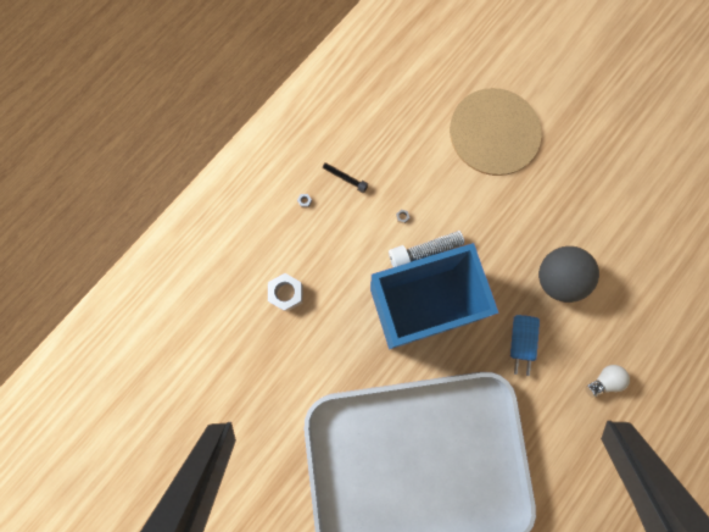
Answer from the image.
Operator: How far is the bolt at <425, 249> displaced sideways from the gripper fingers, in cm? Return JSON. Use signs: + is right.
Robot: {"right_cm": 3.0}
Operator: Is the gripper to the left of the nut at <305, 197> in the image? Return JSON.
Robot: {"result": false}
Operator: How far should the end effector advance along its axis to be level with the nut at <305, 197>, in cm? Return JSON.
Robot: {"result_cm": 37.9}
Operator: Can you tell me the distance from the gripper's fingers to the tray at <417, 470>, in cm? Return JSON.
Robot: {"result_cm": 35.0}
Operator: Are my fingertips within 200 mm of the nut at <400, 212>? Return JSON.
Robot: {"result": false}
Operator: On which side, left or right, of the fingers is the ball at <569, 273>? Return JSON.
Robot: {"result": "right"}
